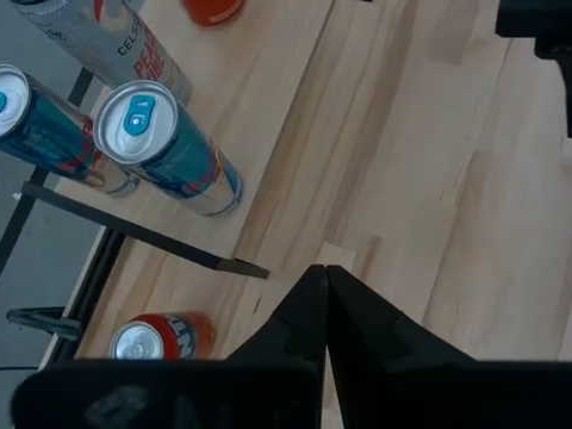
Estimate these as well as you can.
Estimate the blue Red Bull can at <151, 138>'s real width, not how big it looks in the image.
Looks like 0.043 m.
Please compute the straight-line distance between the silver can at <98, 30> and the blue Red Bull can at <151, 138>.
Approximately 0.100 m.
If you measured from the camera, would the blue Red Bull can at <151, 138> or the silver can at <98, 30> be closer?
The blue Red Bull can, it seems.
